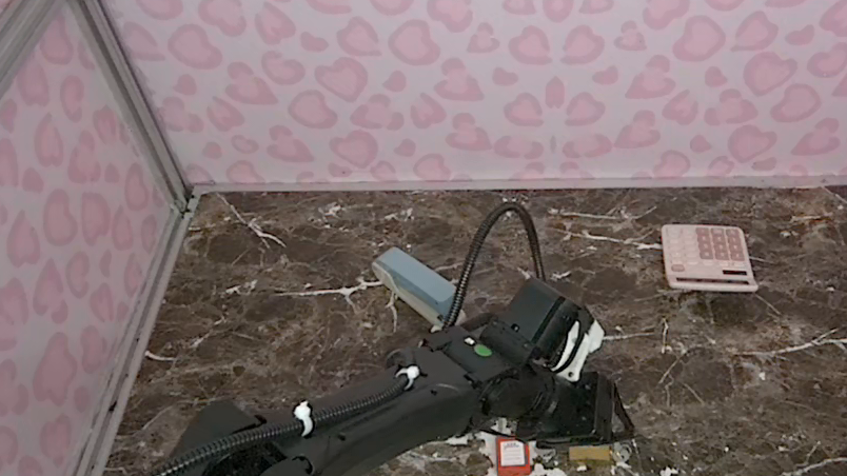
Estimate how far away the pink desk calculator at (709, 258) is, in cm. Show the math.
Real size ≈ 12.6 cm
Edge pixels: (665, 254), (753, 261)
Size in pixels = √((753 − 665)² + (261 − 254)²) = 88 px
Focal length ≈ 790 px
Depth = focal length × real size / size in pixels = 790 × 12.6 / 88 = 113.1 cm
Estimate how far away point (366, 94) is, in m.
1.141
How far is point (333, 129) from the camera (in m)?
1.184
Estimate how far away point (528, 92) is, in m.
1.139
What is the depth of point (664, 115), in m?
1.174
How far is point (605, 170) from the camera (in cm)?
125.1
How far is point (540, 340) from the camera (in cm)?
71.2
